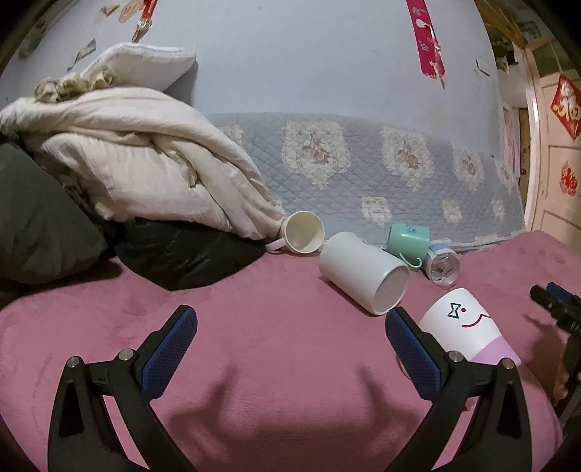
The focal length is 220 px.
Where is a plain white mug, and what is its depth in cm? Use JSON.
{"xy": [363, 272], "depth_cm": 25.7}
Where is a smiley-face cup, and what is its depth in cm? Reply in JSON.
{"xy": [468, 330], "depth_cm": 13.5}
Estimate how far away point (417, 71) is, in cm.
56.3
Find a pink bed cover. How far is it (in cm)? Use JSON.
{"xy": [276, 341], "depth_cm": 20.8}
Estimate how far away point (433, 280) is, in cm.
38.0
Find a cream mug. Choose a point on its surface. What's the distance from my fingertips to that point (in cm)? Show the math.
Where the fingertips would meet: at (289, 300), depth ≈ 13.1 cm
Cream mug: at (303, 238), depth ≈ 45.1 cm
Ahead = object depth − fingertip depth = 45.1 − 13.1 = 32.0 cm
Right of the fingertips ≈ 2.9 cm
Down from the fingertips ≈ -4.2 cm
Straight-line distance = √(ahead² + right² + down²) = √(32.0² + 2.9² + (-4.2)²) = 32.4 cm
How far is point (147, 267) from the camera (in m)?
0.283
